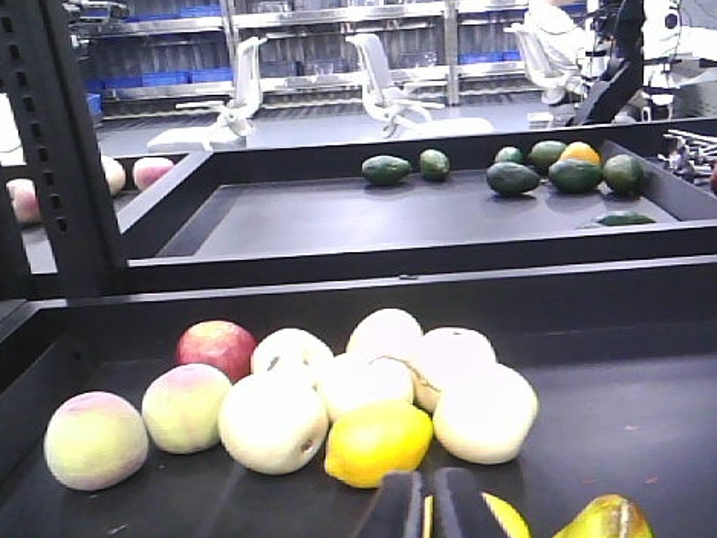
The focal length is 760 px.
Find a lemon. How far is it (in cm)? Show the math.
Location: (376, 439)
Edge pixels: (324, 467), (429, 418)
Apparent span = sqrt((429 - 324)^2 + (467 - 418)^2) = 116 px
Actual span ≈ 9.1 cm
Depth = focal length * actual span / apparent span = 760 * 9.1 / 116 = 59.6 cm
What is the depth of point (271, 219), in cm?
133.5
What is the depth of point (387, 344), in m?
0.704
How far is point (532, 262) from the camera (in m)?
0.925
